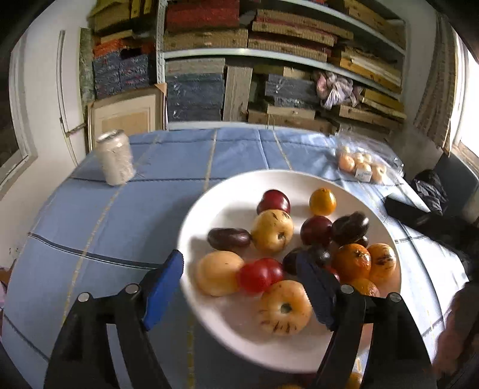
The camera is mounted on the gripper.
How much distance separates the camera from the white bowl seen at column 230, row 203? 9.1 in
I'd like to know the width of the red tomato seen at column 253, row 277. 1.0 in
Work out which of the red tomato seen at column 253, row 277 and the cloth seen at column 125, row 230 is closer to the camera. the red tomato
